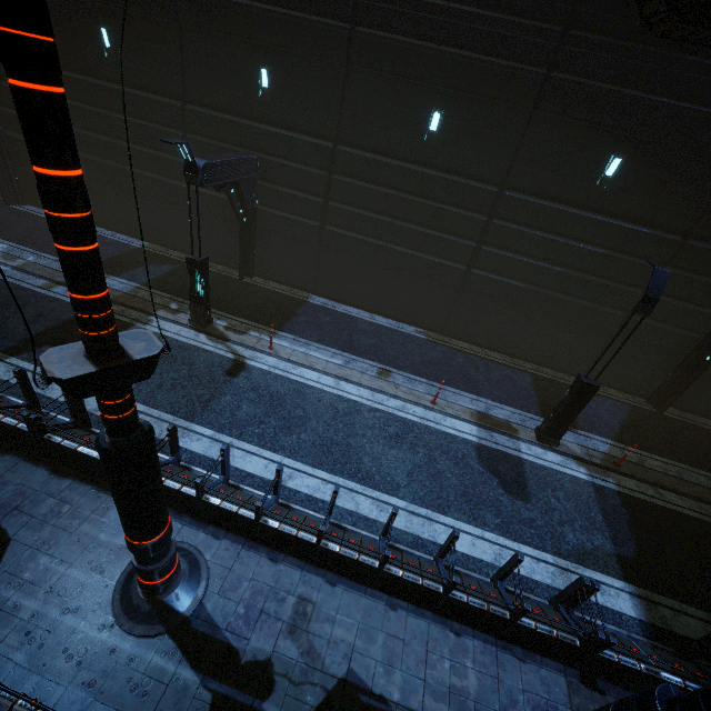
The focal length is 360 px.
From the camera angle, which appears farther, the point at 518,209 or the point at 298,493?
the point at 518,209

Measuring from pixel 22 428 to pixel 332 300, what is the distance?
11127mm

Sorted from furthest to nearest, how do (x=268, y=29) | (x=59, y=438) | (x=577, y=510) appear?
(x=268, y=29), (x=577, y=510), (x=59, y=438)

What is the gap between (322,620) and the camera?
6.21m

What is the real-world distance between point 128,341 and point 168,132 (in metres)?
14.3

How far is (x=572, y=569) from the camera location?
7.93 meters

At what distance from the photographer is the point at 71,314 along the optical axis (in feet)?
37.5

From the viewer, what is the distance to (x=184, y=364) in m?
10.6

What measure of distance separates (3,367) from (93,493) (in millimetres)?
5028

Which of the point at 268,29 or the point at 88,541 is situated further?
the point at 268,29

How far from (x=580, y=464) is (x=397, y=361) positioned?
6.51 metres

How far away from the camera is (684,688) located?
586 cm

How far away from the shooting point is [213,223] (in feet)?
51.1

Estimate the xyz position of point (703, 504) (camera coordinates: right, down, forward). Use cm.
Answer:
(1019, 437, 1041)

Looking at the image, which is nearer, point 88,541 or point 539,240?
point 88,541

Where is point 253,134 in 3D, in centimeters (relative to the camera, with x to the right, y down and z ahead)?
(-373, -809, 1305)

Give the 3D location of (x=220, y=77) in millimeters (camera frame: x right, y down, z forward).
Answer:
(-4761, -9816, 12539)

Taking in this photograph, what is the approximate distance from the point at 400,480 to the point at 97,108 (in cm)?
1801

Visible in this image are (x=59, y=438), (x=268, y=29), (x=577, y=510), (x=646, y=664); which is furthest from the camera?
(x=268, y=29)

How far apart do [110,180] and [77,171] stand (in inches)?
672

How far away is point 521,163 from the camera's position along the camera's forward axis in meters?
11.6

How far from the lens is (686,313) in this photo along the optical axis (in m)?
12.4

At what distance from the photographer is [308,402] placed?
34.2 ft
